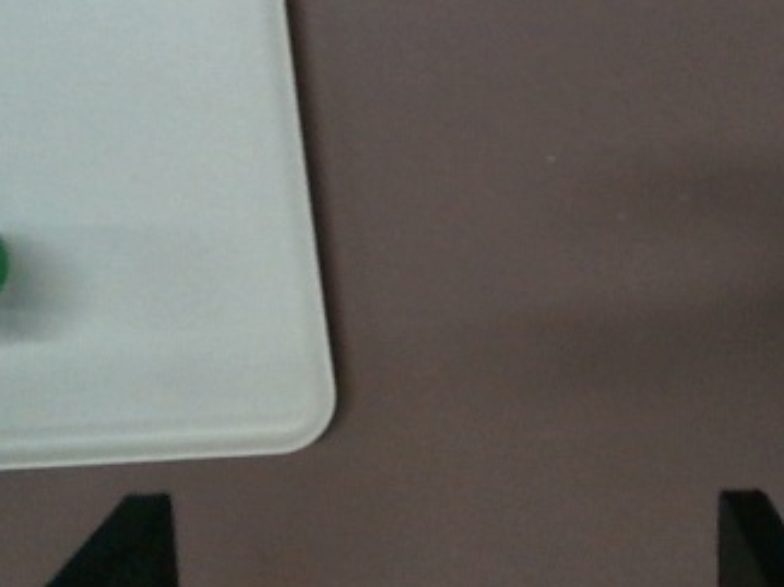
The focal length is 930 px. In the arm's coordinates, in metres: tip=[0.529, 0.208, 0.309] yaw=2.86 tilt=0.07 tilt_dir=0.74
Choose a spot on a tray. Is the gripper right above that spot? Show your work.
Tray: at (159, 82)
Spot straight below the gripper: (515, 166)
Gap right in the image ≈ -0.177 m
Gap up in the image ≈ 0.046 m
Image right, in the arm's axes = (cos(yaw), sin(yaw)) = (cos(2.86), sin(2.86)) = (-0.961, 0.278)
Image up, in the arm's axes = (-sin(yaw), cos(yaw)) = (-0.278, -0.961)
Move = gap right × image right + gap up × image up = -0.177 × (-0.961, 0.278) + 0.046 × (-0.278, -0.961) = (0.157, -0.093) m
Goal = tip + move = (0.529, 0.208) + (0.157, -0.093) = (0.686, 0.115) m
Length of the move = √(0.157² + (-0.093)²) = 0.182 m
Lined up (within 0.02 m)? 0.182 ≥ 0.02, so no
